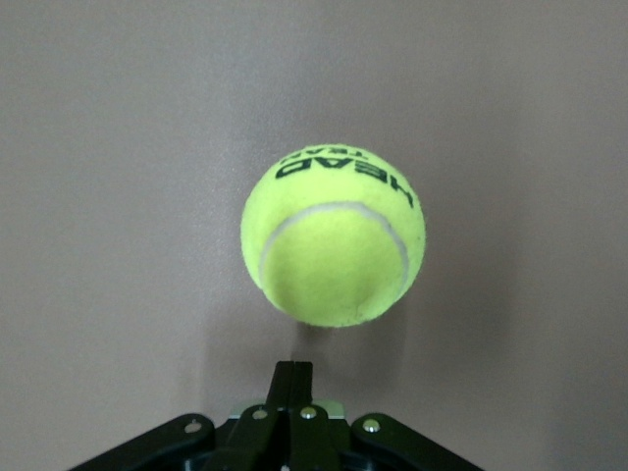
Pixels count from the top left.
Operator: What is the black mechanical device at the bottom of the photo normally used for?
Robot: It is a gripper, normally used for grasping and holding things.
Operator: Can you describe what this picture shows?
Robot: A bright yellow-green tennis ball with dark lettering and a pale curved seam sits on a plain grey surface. At the bottom edge, a black gripper with visible screws points toward it. Soft shadows fall on the surface around them.
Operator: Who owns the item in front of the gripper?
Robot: I can't tell from the photo who owns it.
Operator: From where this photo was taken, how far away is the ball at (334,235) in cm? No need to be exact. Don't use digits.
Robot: Eleven centimetres
